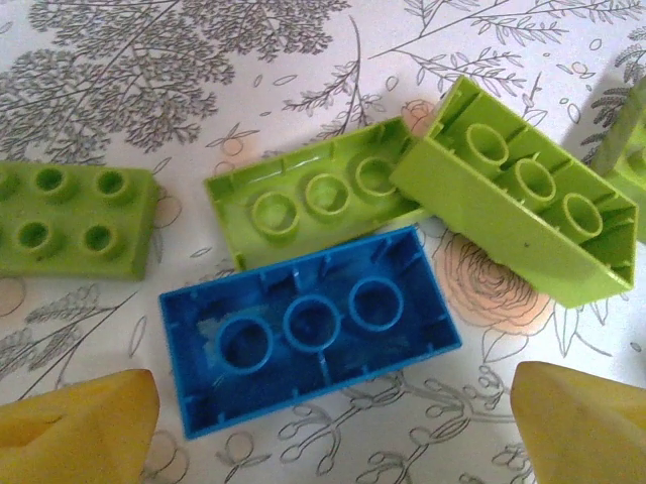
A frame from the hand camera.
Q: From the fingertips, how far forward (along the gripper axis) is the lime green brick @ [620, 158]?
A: 1.9 inches
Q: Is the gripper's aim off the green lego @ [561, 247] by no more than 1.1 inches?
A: No
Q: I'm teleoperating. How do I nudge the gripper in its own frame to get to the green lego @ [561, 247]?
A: Right by 2.2 inches, up by 1.2 inches and forward by 0.6 inches
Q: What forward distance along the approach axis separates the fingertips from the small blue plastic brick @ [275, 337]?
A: 0.3 inches
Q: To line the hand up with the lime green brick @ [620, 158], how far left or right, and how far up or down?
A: Right by 3.4 inches and up by 1.7 inches
